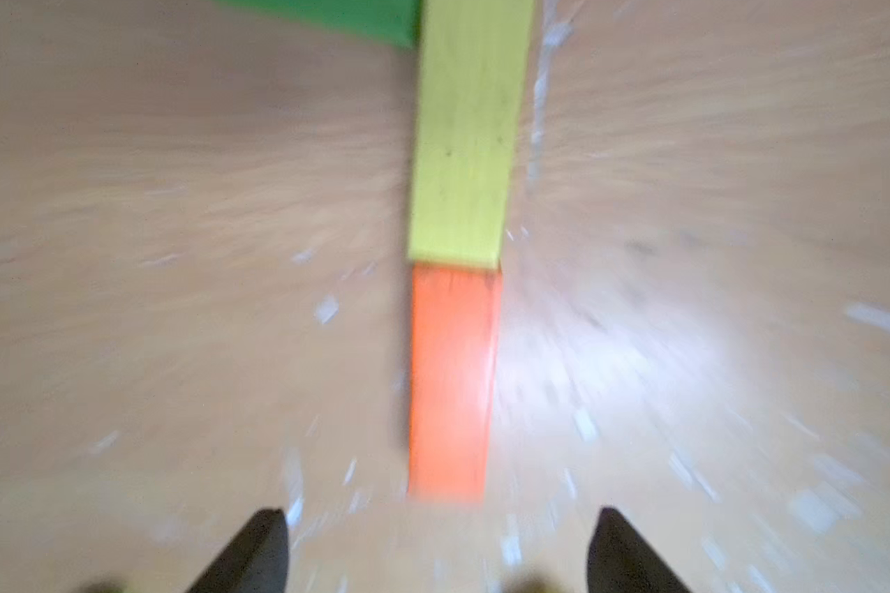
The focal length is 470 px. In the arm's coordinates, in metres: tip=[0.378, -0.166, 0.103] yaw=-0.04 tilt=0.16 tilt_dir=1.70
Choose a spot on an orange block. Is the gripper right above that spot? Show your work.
Orange block: at (456, 296)
Where the gripper would land: (432, 347)
Gap right in the image ≈ 0.008 m
Gap up in the image ≈ 0.019 m
Image right, in the arm's axes = (cos(yaw), sin(yaw)) = (cos(-0.04), sin(-0.04)) = (0.999, -0.040)
Image up, in the arm's axes = (-sin(yaw), cos(yaw)) = (0.040, 0.999)
Move = gap right · image right + gap up · image up = 0.008 · (0.999, -0.040) + 0.019 · (0.040, 0.999) = (0.009, 0.019) m
Goal = tip + move = (0.378, -0.166) + (0.009, 0.019) = (0.387, -0.147) m
Length of the move = √(0.009² + 0.019²) = 0.021 m
Lined up (within 0.02 m)? 0.021 ≥ 0.02, so no
